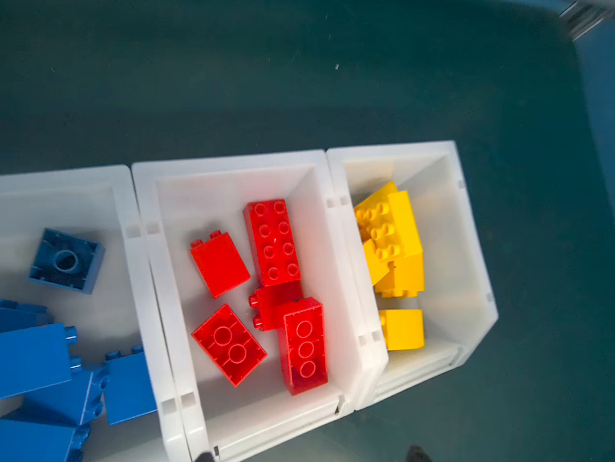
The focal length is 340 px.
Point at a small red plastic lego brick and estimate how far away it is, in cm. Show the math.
Pixel: (222, 335)
Edges: (209, 318), (251, 370)
Size in the image = sqrt((251 - 209)**2 + (370 - 318)**2) = 67 px
Physical size ~ 4.7 cm
Depth = focal length * physical size / size in the image = 340 * 4.7 / 67 = 23.9 cm
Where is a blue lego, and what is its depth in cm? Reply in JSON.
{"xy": [69, 258], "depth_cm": 21.5}
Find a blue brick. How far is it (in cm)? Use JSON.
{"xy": [33, 454], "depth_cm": 18.6}
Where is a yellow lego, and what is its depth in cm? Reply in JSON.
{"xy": [401, 323], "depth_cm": 28.4}
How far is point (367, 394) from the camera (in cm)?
23.7
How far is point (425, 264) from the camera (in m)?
0.315
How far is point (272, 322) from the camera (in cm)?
26.3
